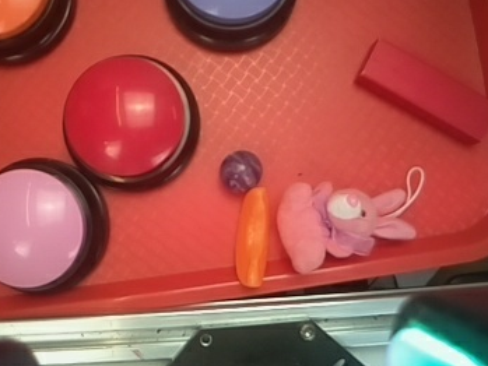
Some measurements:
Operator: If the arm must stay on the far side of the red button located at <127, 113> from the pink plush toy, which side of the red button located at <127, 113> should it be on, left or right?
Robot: left
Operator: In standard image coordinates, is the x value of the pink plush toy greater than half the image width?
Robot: yes
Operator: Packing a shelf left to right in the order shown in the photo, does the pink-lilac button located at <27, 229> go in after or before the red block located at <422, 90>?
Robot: before
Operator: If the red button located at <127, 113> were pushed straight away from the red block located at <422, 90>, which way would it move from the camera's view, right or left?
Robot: left
